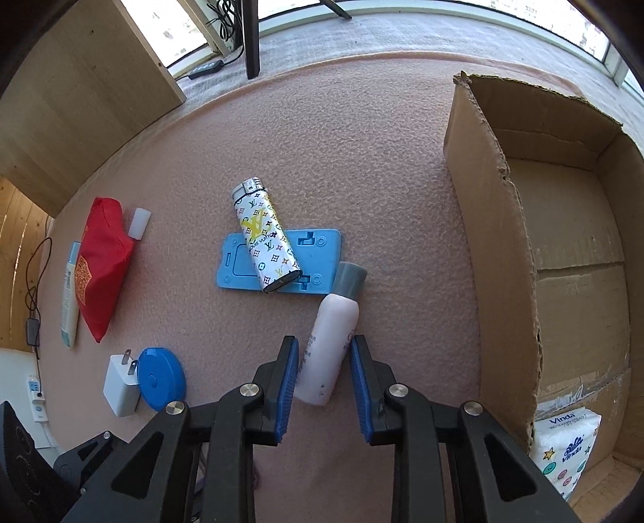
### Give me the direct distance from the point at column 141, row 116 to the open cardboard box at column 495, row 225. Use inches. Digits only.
16.7

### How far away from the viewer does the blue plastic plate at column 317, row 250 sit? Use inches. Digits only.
5.3

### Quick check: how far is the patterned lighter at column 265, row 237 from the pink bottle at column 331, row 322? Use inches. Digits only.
2.3

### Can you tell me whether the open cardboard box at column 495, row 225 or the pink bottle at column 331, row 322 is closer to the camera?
open cardboard box

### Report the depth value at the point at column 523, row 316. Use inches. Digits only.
2.4

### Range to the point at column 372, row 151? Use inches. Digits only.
5.8

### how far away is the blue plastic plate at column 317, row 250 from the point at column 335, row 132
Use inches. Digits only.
3.7

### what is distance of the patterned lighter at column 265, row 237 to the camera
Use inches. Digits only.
5.2

